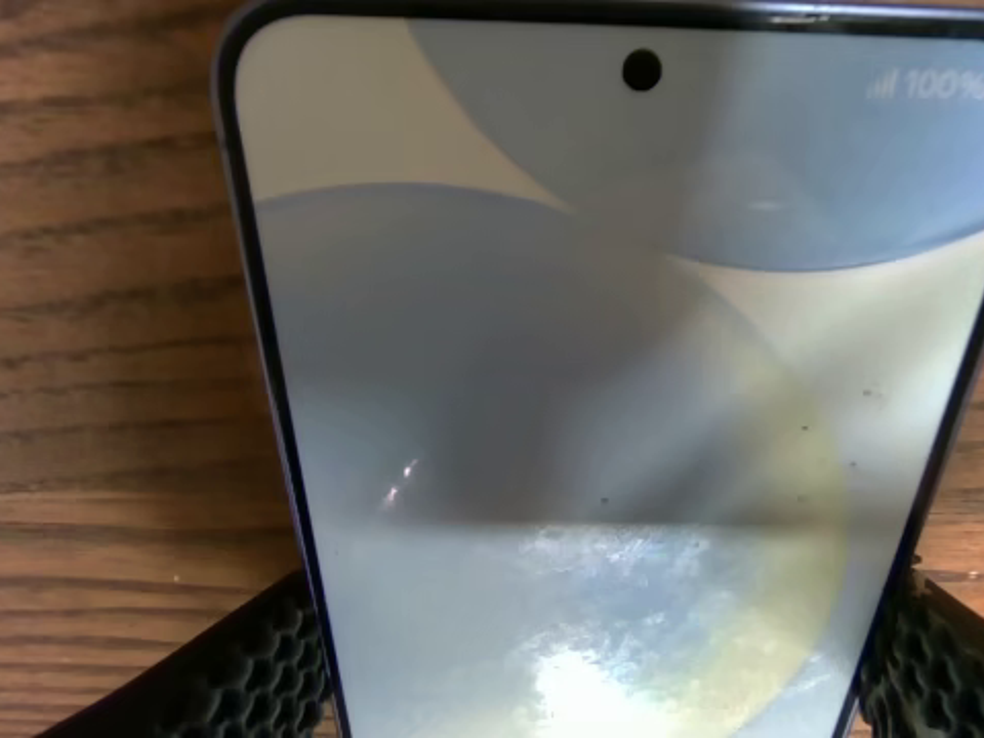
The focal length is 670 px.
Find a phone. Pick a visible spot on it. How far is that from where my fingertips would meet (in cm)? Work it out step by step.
Where the fingertips would meet: at (563, 606), depth ≈ 9.5 cm
Phone: at (634, 224), depth ≈ 6.5 cm
Forward = object depth − fingertip depth = 6.5 − 9.5 = -3.0 cm
Right of the fingertips ≈ 0.7 cm
Down from the fingertips ≈ -4.8 cm
Distance = √(forward² + right² + down²) = √((-3.0)² + 0.7² + (-4.8)²) = 5.7 cm
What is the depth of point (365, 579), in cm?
8.5
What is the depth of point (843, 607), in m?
0.086
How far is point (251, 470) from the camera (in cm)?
8.7
